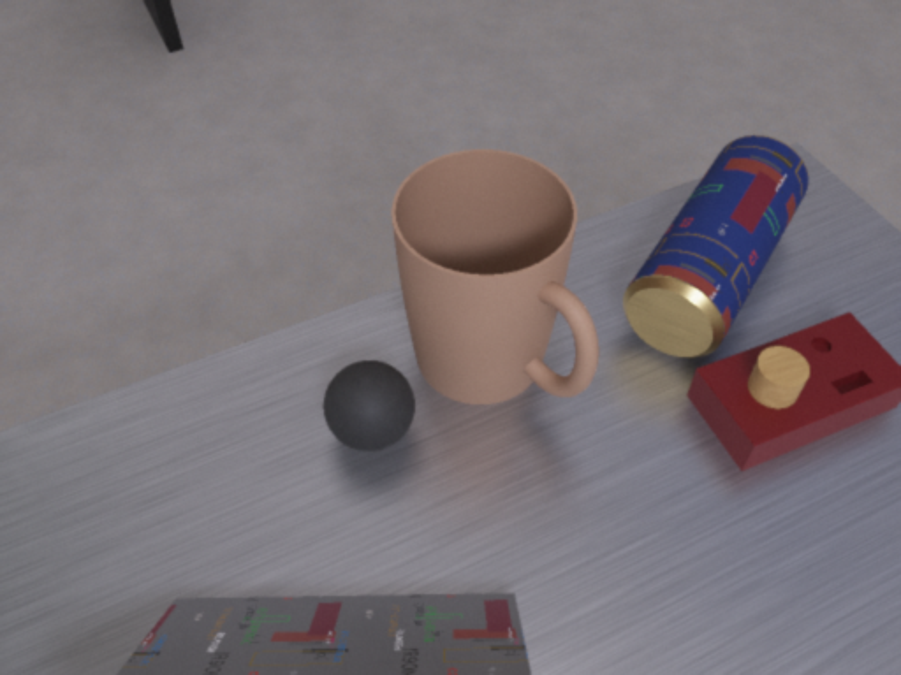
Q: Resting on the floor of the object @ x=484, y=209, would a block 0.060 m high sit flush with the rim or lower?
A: Yes
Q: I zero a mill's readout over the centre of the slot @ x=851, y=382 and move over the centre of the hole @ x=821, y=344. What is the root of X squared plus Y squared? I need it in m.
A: 0.024 m
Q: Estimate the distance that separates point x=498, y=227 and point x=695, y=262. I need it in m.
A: 0.097 m
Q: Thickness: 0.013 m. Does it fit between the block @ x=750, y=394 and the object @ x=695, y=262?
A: No
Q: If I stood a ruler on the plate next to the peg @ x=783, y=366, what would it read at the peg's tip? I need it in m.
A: 0.017 m
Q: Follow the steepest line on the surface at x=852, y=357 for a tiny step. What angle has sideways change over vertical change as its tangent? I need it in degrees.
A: 90°
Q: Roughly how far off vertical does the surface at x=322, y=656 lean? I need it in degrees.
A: 44°
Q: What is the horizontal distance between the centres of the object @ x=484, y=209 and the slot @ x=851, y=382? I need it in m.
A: 0.179 m
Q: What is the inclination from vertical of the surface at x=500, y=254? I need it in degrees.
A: 5°
